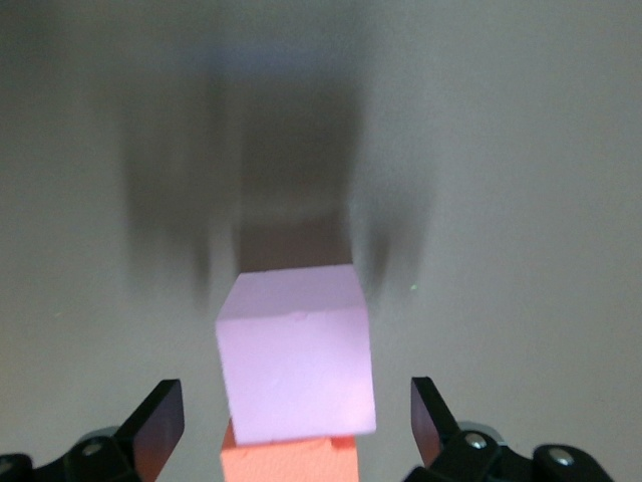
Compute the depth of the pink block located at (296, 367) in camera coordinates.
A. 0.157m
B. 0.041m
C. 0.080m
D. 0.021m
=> A. 0.157m
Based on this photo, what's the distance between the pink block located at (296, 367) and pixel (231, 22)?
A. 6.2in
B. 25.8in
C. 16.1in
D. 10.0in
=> A. 6.2in
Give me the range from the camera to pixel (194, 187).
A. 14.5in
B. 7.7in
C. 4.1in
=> B. 7.7in
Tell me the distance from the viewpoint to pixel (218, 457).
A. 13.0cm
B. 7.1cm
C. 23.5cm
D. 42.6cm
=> C. 23.5cm
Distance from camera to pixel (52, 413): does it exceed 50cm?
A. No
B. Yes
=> A. No
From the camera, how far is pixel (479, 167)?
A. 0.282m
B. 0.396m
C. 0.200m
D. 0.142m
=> C. 0.200m
